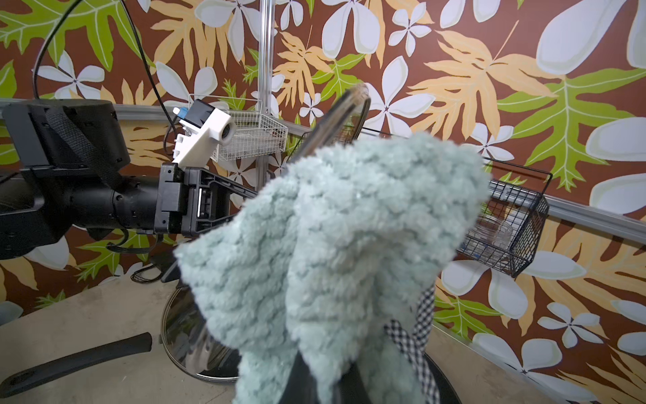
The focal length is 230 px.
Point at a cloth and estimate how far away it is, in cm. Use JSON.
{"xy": [330, 253], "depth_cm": 6.2}
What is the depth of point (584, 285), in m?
0.46
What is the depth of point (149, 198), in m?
0.23
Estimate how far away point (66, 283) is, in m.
0.57
